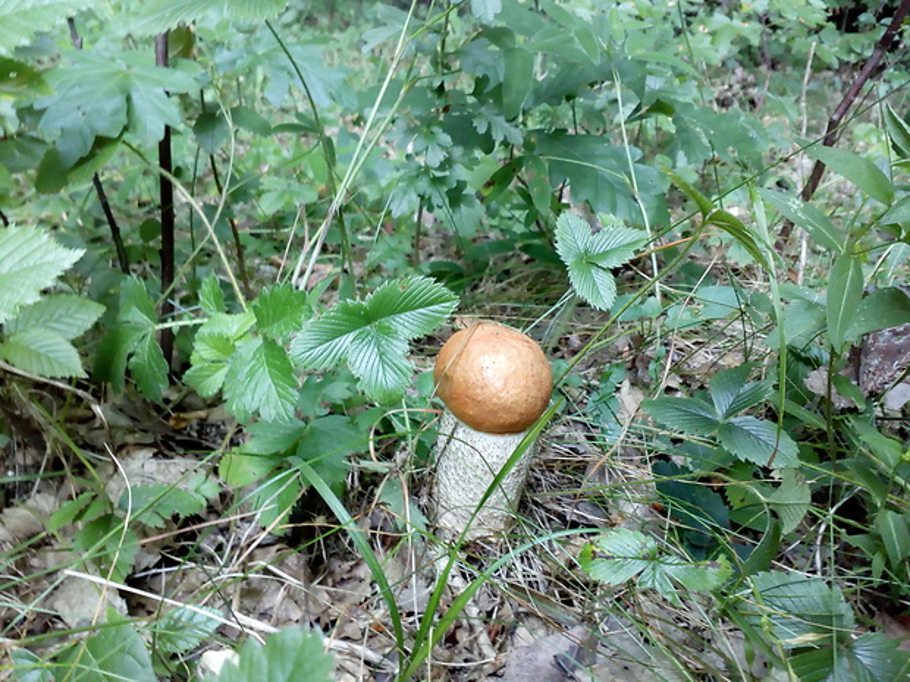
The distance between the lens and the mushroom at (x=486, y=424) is 0.367 m.
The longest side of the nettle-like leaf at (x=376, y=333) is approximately 0.080 m.
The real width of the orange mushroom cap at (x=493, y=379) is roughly 0.060 m.
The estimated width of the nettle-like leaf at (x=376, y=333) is 0.048 m.
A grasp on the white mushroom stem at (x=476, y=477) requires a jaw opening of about 0.051 m.
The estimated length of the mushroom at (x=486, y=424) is 0.111 m.
